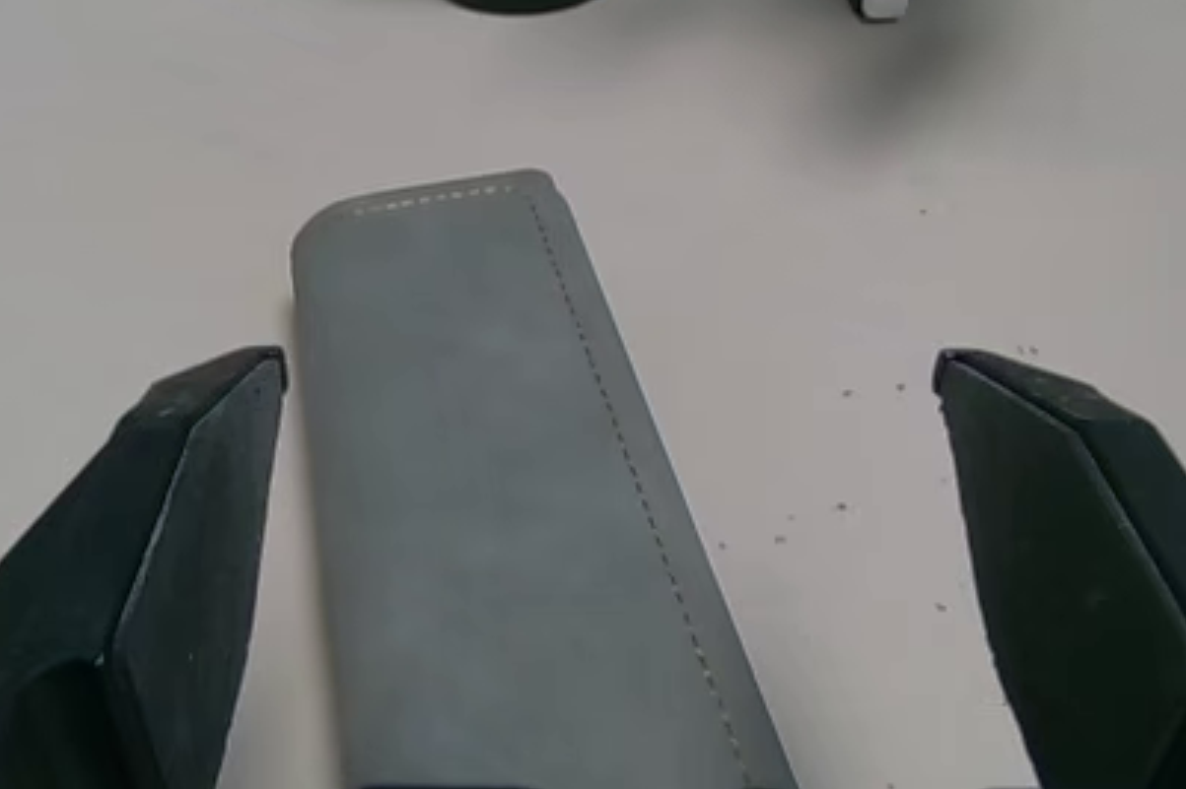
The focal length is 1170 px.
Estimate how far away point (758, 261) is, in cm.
25.6
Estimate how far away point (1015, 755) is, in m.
0.171
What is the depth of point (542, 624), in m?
0.163
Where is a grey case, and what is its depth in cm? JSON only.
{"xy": [533, 633], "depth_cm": 16.2}
